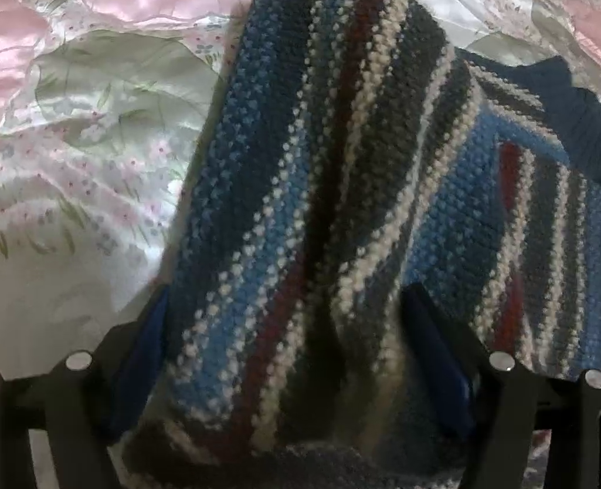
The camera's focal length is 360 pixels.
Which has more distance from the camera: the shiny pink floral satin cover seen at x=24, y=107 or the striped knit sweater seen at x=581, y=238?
the striped knit sweater
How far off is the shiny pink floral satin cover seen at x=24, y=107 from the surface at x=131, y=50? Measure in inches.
about 2.1 in
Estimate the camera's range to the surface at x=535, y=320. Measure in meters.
about 0.127 m
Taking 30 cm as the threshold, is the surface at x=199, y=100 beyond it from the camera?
no
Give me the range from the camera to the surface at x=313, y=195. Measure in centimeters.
about 11.7 cm
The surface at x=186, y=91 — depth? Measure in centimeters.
about 12.8 cm
